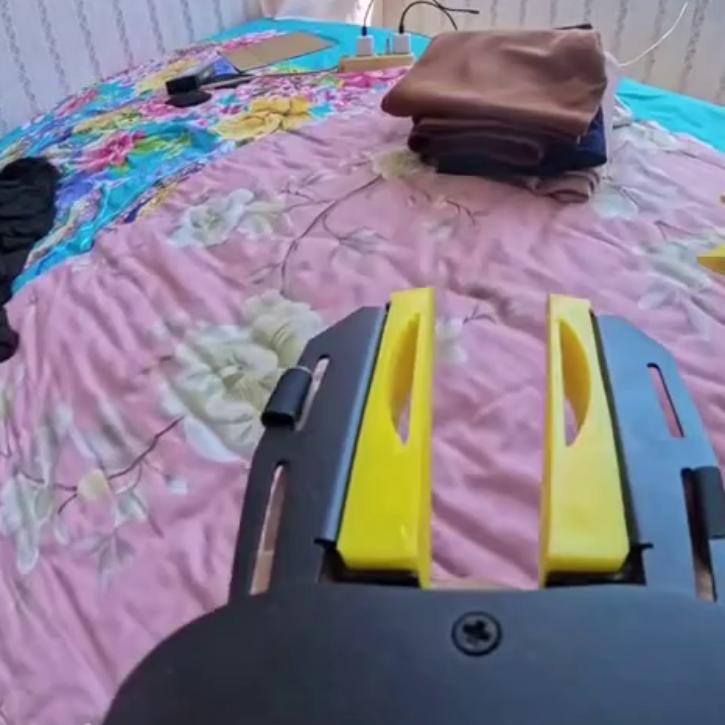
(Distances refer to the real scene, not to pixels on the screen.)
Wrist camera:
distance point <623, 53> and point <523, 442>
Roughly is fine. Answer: 153 cm
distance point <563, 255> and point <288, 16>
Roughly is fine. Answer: 172 cm
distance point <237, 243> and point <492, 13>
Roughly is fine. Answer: 157 cm
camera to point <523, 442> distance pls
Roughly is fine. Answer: 33 cm
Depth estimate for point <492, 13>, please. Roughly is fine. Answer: 132 cm
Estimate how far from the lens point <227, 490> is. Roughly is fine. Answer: 37 cm
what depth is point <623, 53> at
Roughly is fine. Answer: 107 cm
